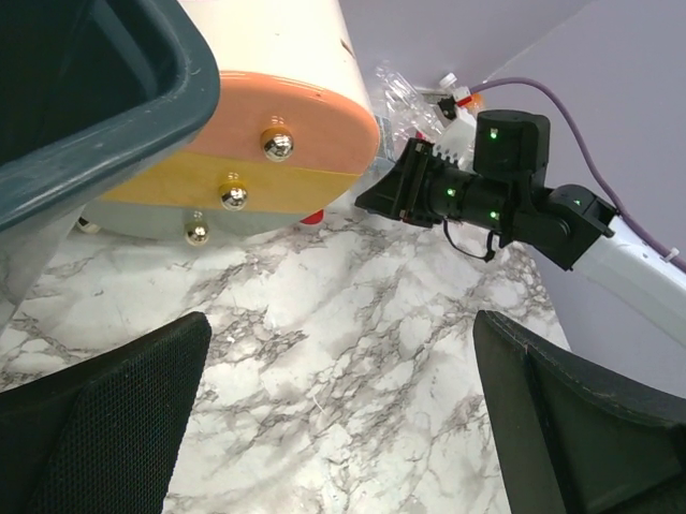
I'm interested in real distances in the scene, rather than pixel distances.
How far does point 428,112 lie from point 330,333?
45.5 centimetres

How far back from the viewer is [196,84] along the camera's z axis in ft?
0.41

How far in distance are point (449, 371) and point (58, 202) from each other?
611 millimetres

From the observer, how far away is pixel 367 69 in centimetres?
72.6

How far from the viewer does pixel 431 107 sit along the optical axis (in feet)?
2.69

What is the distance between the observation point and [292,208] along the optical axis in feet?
1.44

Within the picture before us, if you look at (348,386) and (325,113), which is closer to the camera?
(325,113)

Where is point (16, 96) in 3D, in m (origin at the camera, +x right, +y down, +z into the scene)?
(-0.121, -0.060, 0.177)

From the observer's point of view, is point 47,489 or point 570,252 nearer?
point 47,489

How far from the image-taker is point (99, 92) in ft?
0.48

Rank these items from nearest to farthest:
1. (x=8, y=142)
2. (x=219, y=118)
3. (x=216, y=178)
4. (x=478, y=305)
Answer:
1. (x=8, y=142)
2. (x=219, y=118)
3. (x=216, y=178)
4. (x=478, y=305)

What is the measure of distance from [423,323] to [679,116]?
53.9 centimetres

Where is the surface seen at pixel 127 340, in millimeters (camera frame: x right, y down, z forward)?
(-191, 74, 418)

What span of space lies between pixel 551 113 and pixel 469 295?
1.343 ft

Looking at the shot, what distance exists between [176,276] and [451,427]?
1.312 feet

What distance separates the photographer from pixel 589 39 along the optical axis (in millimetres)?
798

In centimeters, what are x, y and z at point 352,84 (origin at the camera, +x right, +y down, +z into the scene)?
(0.7, -12.2, 33.0)

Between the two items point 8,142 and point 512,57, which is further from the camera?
point 512,57

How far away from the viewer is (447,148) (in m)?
0.56

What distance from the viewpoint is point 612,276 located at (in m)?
0.43

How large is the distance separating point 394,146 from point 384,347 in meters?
0.30

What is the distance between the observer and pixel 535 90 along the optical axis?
88.6 centimetres

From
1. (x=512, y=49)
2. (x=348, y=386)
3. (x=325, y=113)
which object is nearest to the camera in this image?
(x=325, y=113)
